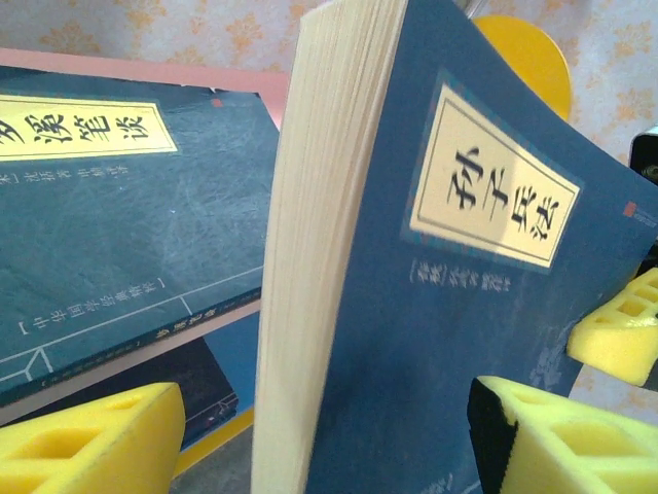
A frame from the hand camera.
**Question:** To aim at the label at [39, 128], where should the TCP go, across and up or down? Roughly is fine.
**Answer:** 12cm to the left and 4cm up

**Question:** What move in the gripper's own frame would carry the fingertips to the book at [448, 226]? Roughly is fine.
**Answer:** 3cm to the right, 4cm up and 2cm forward

